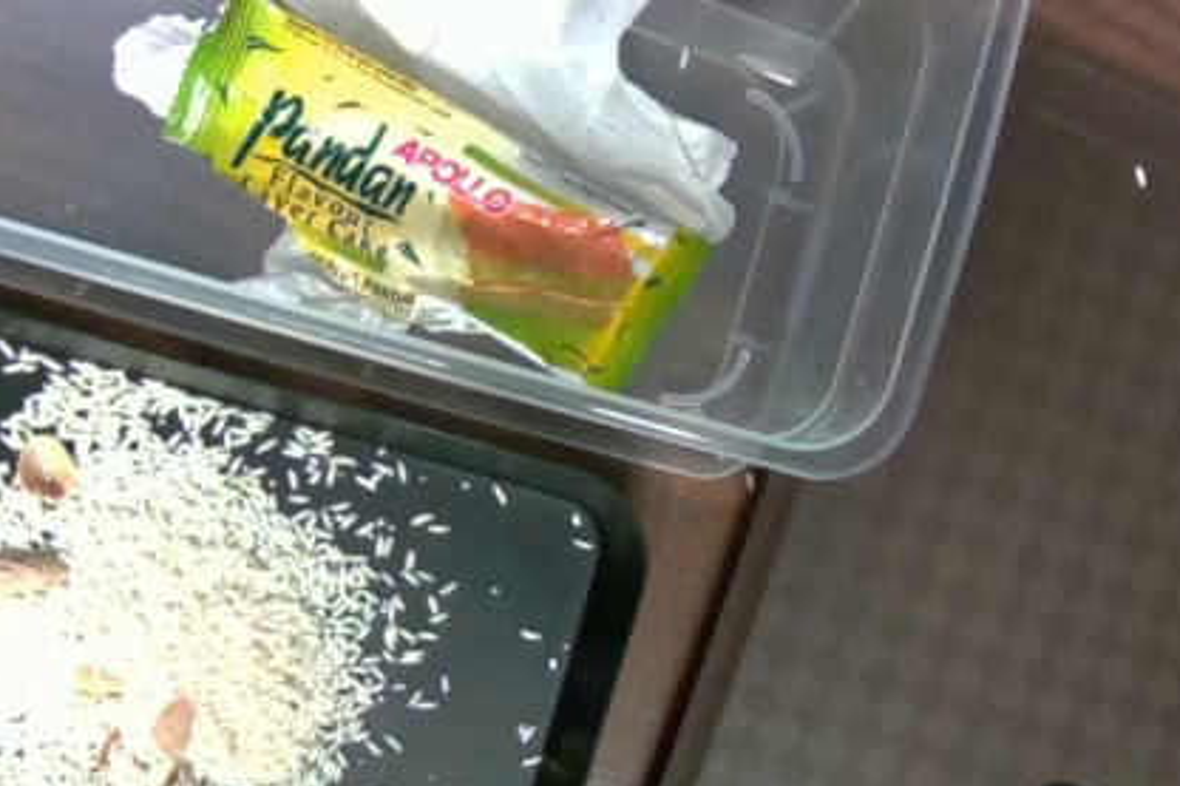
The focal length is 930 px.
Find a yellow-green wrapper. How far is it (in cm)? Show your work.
Position in the image: (426, 208)
Opposite edges: (184, 76), (653, 336)
Span in pixels = sqrt((653 - 184)^2 + (336 - 76)^2) = 536 px
True span ≈ 13.3 cm
Distance = focal length * true span / span in pixels = 930 * 13.3 / 536 = 23.1 cm
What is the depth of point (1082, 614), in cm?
31.1
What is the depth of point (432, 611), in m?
0.284
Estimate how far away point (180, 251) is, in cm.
26.8
